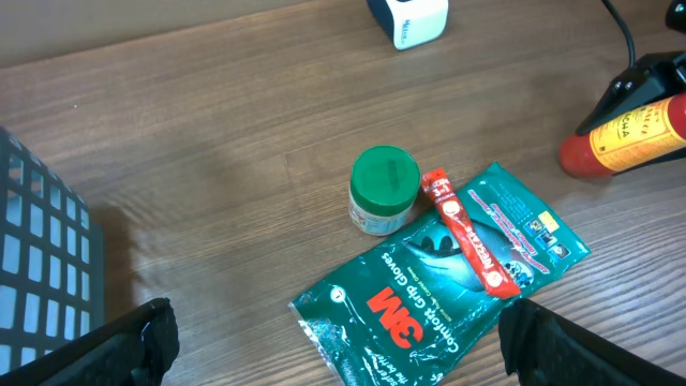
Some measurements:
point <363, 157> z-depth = 0.335 m
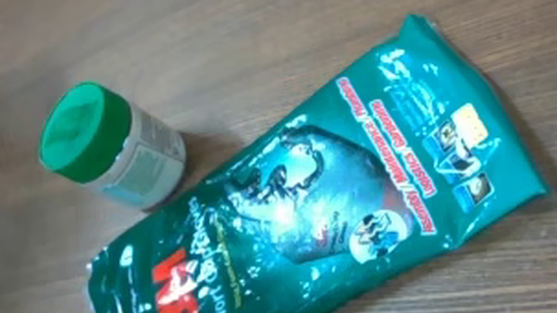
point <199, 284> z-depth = 0.362 m
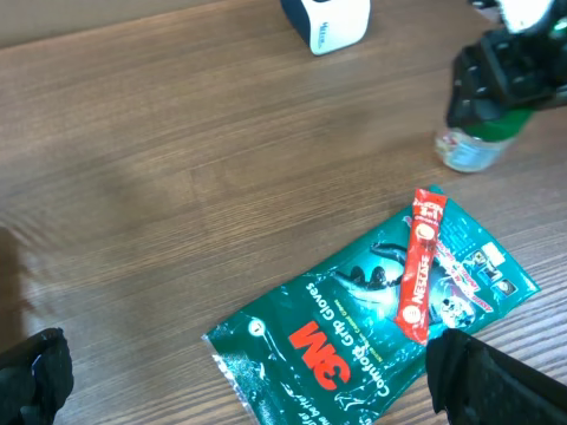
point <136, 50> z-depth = 0.512 m
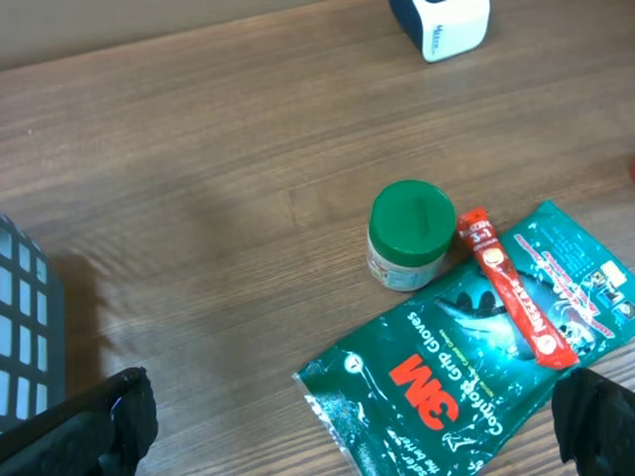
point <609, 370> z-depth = 0.333 m
